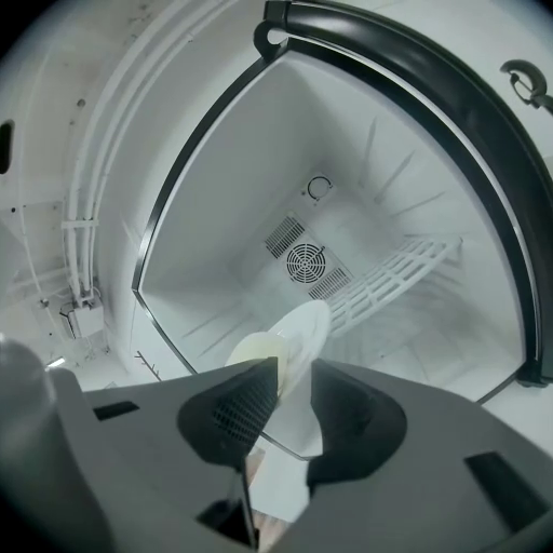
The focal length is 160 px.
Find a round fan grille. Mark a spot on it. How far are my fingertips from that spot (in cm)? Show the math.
Where the fingertips would meet: pixel (286, 355), depth: about 10.7 cm
Round fan grille: pixel (308, 260), depth: about 32.4 cm
Ahead = object depth - fingertip depth = 32.4 - 10.7 = 21.7 cm
Right of the fingertips: about 3.0 cm
Down from the fingertips: about -8.8 cm
Total distance = sqrt(ahead^2 + right^2 + down^2) = sqrt(21.7^2 + 3.0^2 + (-8.8)^2) = 23.6 cm
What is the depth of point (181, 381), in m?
0.060
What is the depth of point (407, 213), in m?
0.179
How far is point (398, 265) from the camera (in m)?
0.192
